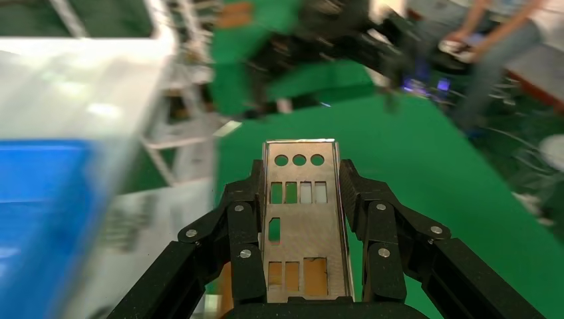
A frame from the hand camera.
From where this photo was taken, how far away is the silver punched plate at <302, 219> in centimetres? Digits only.
15.8
In the actual world, point <376, 272> is how far from the silver punched plate at <302, 219> in centimetres? Digits only.
7.2
Need the farther of point <247, 257> and point <330, 257> from the camera.
point <330, 257>
What is the depth value of point <410, 98> in centimetres? Digits only.
83.6
From this vantage point, how far off is point <427, 147> in centimetres? Digits only.
68.9
What's the camera depth reading for point <517, 267> in centimetres? Digits only.
47.0
how far away is point <427, 147> from point <517, 267>
[centimetres] Digits only.
30.5
If you stretched a string from point <481, 199> straight to point <247, 257>, how long would it be in centimetres? Digits only.
62.5
